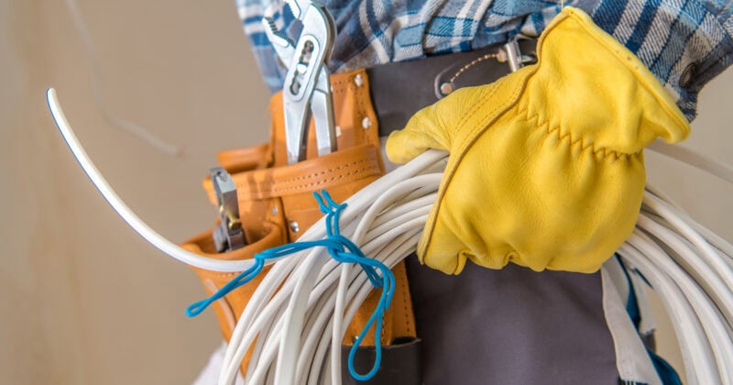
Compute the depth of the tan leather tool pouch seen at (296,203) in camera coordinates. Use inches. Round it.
Looks like 27 in.
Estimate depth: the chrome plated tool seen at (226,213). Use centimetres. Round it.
The depth is 71 cm.
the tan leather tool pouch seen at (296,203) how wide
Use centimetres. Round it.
18 cm, roughly.
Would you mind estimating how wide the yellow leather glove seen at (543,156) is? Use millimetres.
139 mm wide.
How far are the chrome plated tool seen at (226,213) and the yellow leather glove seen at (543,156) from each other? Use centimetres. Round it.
Looks like 28 cm.
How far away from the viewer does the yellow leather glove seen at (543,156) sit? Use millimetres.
The camera is 564 mm from the yellow leather glove seen at (543,156).
